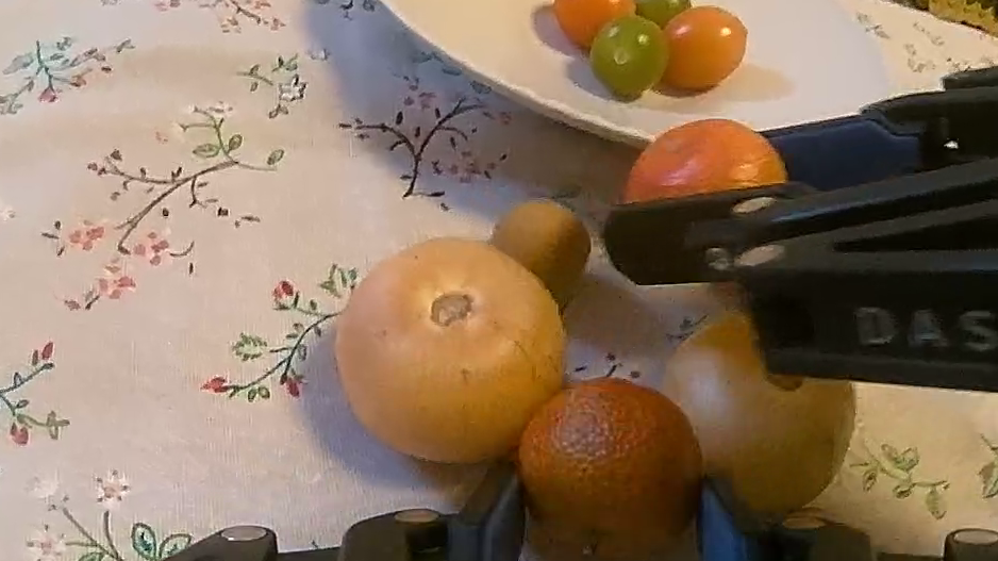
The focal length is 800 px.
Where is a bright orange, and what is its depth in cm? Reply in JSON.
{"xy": [702, 160], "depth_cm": 17.4}
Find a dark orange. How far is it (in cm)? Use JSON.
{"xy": [610, 466], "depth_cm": 13.9}
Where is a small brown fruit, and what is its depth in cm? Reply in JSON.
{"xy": [544, 241], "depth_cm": 20.6}
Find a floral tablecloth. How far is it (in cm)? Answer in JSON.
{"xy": [48, 170], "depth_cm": 19.1}
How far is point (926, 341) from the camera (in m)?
0.10
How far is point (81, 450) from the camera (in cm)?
15.0
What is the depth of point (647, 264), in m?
0.17
